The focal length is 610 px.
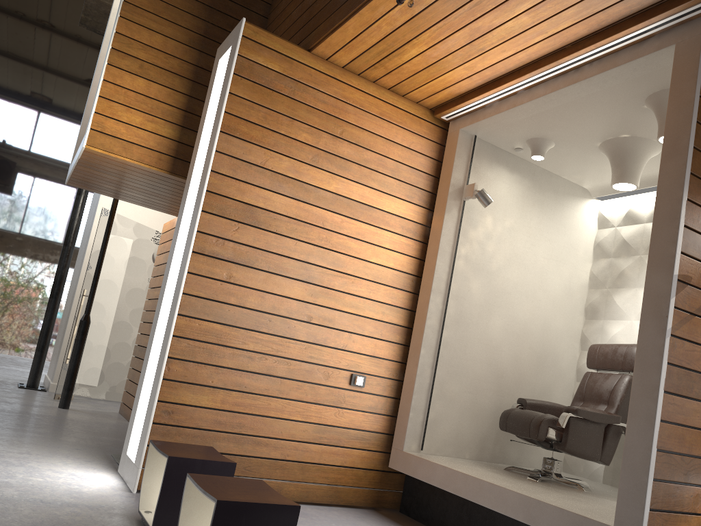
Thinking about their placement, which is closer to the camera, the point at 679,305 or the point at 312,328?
the point at 679,305

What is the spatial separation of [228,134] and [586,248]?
325cm

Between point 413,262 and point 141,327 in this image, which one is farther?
point 141,327

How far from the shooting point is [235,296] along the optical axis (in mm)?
3924

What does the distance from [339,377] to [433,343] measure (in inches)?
29.7

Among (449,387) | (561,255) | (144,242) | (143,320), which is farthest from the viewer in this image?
(144,242)

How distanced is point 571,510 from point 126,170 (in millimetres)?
4153

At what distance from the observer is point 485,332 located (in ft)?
15.5

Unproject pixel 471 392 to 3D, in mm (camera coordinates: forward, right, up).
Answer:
(4650, 927, -757)

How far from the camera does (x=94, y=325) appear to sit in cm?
734

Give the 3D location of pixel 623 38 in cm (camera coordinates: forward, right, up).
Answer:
(331, 149, 139)

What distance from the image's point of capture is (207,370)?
12.6ft

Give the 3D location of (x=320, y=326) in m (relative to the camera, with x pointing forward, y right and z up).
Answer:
(4.25, -0.21, -0.23)

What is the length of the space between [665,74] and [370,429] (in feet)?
9.62

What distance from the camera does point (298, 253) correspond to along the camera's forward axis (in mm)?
4151

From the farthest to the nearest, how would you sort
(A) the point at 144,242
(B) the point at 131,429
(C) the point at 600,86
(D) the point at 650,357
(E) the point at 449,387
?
1. (A) the point at 144,242
2. (E) the point at 449,387
3. (B) the point at 131,429
4. (C) the point at 600,86
5. (D) the point at 650,357

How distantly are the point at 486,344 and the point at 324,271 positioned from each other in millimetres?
1449

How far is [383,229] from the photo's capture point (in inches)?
178

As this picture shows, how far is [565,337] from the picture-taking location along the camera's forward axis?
5178 millimetres

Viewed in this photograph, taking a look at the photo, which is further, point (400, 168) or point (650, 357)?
point (400, 168)

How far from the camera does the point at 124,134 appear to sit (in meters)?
4.73

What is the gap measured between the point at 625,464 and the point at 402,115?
2.92 meters

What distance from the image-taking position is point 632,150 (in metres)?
4.29
